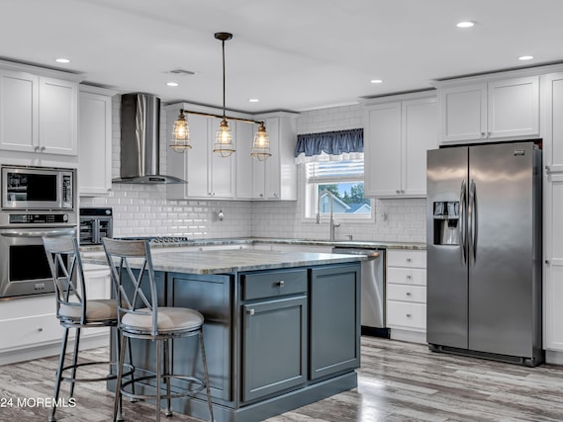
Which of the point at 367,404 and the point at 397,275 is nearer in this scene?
the point at 367,404

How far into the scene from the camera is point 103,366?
497 centimetres

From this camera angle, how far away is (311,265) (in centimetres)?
391

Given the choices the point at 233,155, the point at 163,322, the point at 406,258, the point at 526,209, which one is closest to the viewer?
the point at 163,322

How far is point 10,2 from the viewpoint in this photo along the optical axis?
12.3 ft

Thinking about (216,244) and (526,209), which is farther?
(216,244)

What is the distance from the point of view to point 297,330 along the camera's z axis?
151 inches

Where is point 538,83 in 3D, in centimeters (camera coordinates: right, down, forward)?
(216, -107, 511)

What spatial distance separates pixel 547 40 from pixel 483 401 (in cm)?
258

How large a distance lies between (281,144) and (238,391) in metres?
4.36

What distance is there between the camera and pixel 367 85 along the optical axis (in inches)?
237

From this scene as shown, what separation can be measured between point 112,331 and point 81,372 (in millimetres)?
810

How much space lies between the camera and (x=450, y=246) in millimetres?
5342

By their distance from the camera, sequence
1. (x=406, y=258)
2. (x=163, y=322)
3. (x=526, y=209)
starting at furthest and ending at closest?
(x=406, y=258)
(x=526, y=209)
(x=163, y=322)

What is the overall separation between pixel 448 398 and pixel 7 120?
4.03m

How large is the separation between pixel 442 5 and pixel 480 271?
7.80 ft

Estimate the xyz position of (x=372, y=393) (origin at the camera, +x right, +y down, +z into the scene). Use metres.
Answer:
(0.62, 1.24, 4.16)

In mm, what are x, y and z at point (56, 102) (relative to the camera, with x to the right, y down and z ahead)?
(-1962, -951, 5412)

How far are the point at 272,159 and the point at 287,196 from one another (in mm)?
482

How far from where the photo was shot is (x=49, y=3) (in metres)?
3.76

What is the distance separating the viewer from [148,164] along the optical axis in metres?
6.50

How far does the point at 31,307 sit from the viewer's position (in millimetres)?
5200
